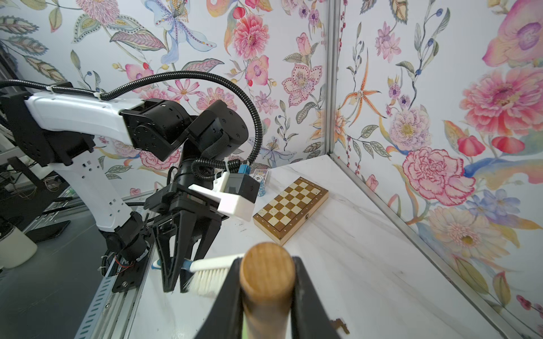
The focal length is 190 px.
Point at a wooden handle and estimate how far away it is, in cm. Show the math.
Pixel: (266, 271)
Edge pixels: (243, 290), (292, 290)
Apparent span = 292 − 243 = 49 px
True span ≈ 1.8 cm
Depth = focal length × true span ÷ apparent span = 190 × 1.8 ÷ 49 = 7.0 cm
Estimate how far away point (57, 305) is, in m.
0.478
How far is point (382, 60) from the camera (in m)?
0.527
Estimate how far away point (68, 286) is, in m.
0.513
